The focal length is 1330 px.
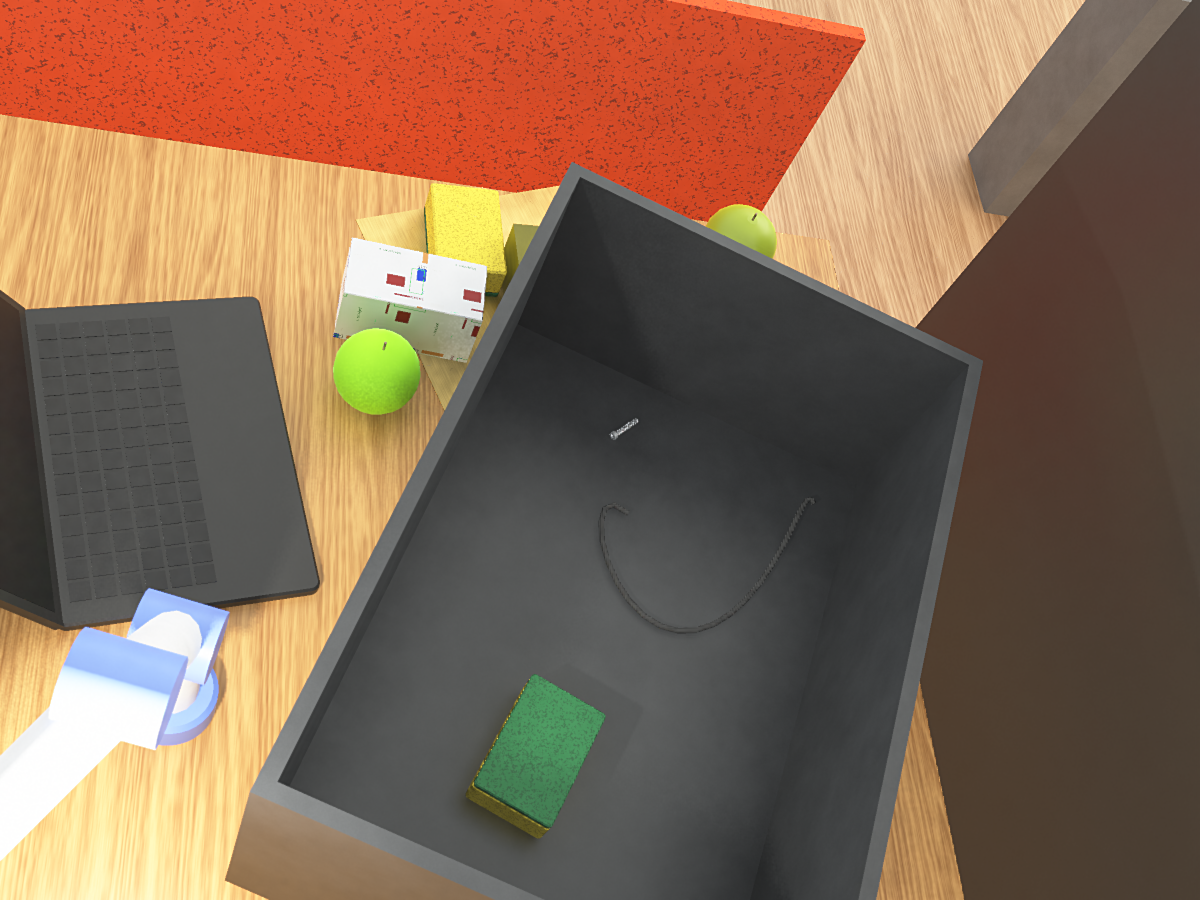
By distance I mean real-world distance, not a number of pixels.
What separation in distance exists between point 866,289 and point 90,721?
194.2 cm

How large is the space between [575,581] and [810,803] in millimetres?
283

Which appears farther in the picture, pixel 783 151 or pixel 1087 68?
pixel 1087 68

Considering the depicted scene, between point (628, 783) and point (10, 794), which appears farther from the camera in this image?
point (628, 783)

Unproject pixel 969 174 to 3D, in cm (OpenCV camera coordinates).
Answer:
(74.8, -55.8, 269.8)

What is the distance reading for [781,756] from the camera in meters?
1.160

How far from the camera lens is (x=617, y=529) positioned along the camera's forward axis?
1.228 m

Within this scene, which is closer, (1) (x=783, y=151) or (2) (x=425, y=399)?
(2) (x=425, y=399)

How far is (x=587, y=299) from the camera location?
125.5 centimetres

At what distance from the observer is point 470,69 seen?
149.3 centimetres

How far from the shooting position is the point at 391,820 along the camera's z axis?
40.60 inches

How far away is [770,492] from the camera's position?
1.303 meters

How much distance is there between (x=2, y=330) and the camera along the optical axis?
110.0 cm

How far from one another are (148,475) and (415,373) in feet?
0.795

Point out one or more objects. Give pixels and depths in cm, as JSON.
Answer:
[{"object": "box", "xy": [412, 298], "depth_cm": 120.8}]

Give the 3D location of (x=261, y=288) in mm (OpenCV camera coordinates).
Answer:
(-318, -152, 1251)

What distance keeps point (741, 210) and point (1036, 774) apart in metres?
0.662

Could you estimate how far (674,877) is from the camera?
3.530 feet
